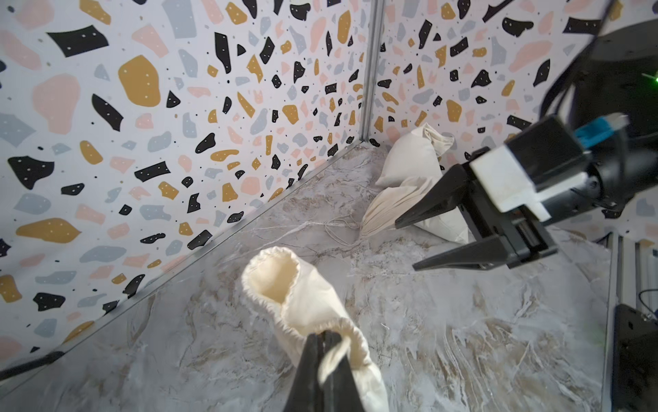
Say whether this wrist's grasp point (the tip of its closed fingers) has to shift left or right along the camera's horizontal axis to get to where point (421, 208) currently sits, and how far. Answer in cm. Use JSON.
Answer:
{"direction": "right", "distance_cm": 9.6}

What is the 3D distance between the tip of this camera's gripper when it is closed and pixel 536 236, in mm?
197

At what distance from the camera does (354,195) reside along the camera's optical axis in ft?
2.179

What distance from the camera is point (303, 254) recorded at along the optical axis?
532 millimetres

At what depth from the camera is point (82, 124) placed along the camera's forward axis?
0.320m

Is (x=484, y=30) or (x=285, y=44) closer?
(x=285, y=44)

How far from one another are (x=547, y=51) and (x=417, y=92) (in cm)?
28.4

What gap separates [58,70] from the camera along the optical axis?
28.5 cm

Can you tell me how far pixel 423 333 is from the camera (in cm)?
42.4

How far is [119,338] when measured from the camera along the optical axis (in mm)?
418

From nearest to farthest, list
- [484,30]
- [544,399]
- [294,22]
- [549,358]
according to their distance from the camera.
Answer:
[544,399] < [549,358] < [294,22] < [484,30]

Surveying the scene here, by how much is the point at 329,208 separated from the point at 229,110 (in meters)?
0.318

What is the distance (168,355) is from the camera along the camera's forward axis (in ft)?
1.311

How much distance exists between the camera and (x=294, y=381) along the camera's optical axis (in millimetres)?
69

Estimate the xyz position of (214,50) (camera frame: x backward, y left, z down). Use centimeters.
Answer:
(-40.6, 19.5, -27.0)

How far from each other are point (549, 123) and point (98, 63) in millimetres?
489

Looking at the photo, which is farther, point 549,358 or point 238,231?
point 238,231

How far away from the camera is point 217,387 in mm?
370

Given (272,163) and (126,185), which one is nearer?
(126,185)

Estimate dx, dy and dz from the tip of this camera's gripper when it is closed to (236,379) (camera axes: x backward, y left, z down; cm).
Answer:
(-28.2, 14.4, 20.1)

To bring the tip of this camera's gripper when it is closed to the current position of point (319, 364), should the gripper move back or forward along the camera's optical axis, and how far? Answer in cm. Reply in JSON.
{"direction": "back", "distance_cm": 2.0}

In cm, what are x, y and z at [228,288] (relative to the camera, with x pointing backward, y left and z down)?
(-47.8, 20.0, 14.4)

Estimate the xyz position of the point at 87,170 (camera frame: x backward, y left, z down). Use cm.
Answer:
(-34.4, 35.5, -6.2)

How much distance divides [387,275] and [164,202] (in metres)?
0.472

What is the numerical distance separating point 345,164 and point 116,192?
0.572m

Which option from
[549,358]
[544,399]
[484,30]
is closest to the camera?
[544,399]

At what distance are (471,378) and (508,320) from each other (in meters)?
0.140
